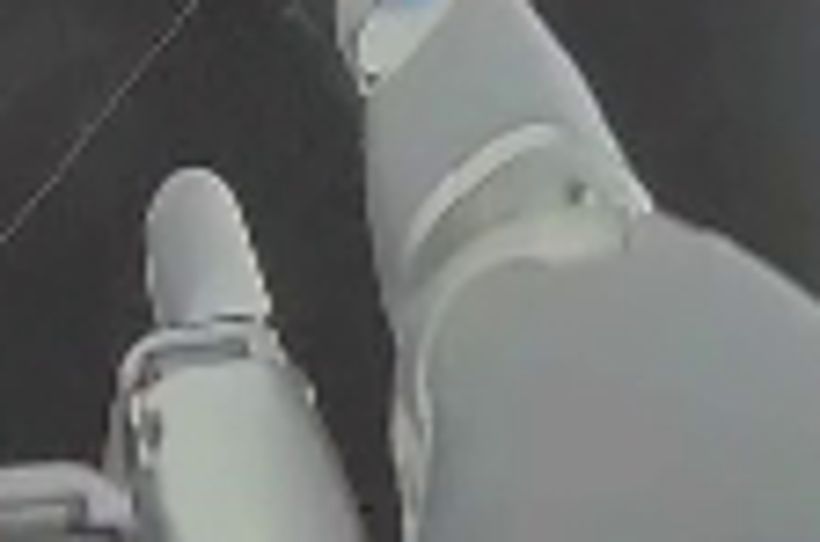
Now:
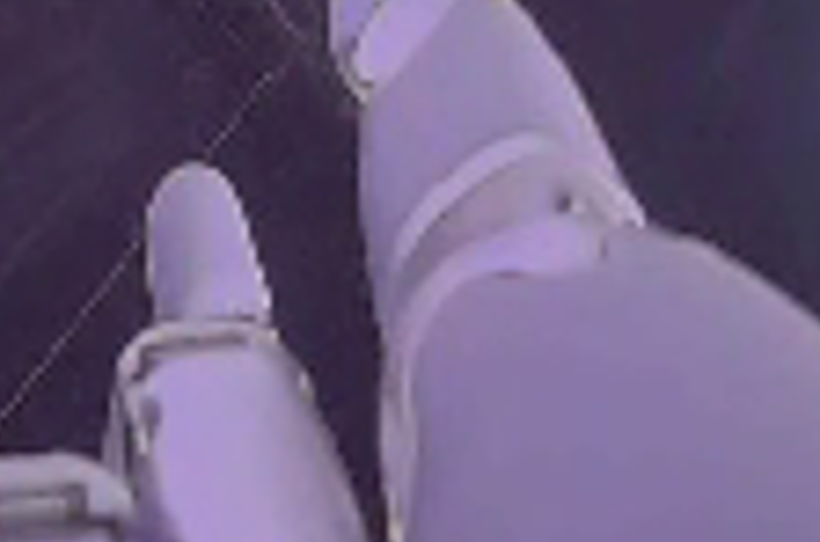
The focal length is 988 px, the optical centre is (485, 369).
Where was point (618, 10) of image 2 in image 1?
out of view
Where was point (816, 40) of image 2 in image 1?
out of view
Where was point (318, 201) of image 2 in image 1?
[261, 100]
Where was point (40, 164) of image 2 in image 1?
out of view
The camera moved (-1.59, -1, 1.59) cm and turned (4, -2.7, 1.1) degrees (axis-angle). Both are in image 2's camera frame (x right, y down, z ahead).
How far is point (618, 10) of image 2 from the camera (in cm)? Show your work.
Same point in image 1: out of view, so can't triangulate
Estimated depth ≈ 115.4 cm
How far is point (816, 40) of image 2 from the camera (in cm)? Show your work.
Same point in image 1: out of view, so can't triangulate
Estimated depth ≈ 113.7 cm
